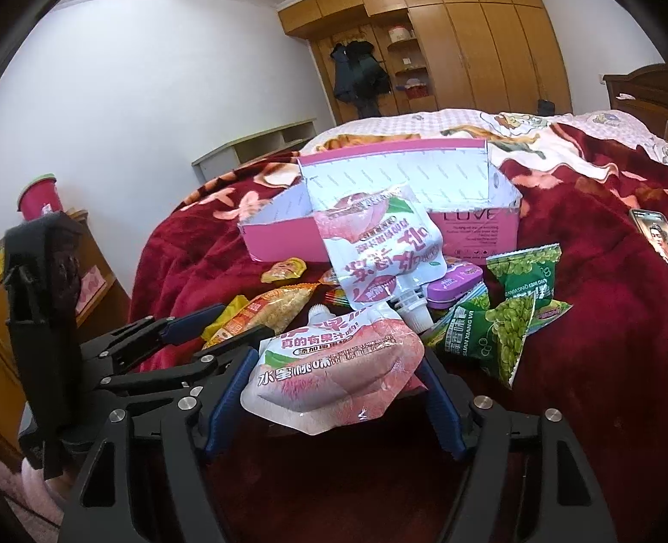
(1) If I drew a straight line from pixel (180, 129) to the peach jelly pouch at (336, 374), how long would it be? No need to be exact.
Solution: Around 192 cm, point to point.
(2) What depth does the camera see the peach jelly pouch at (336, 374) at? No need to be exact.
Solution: About 9 cm from the camera.
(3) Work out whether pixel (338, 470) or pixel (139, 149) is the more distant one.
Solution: pixel (139, 149)
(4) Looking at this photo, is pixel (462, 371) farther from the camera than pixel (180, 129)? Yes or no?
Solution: no
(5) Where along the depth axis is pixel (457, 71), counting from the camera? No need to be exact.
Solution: I'd estimate 190 cm.
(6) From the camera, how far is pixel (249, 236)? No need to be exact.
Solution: Somewhere near 28 cm.
